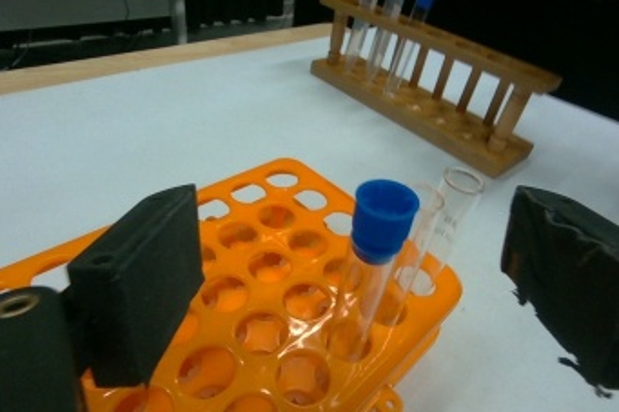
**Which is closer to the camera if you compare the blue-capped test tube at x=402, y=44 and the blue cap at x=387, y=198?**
blue cap

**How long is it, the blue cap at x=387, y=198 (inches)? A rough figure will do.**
1

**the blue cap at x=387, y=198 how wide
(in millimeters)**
14

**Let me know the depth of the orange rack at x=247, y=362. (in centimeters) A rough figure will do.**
13

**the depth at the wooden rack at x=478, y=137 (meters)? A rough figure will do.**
0.36

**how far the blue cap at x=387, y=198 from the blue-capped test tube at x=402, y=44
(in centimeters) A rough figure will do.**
31

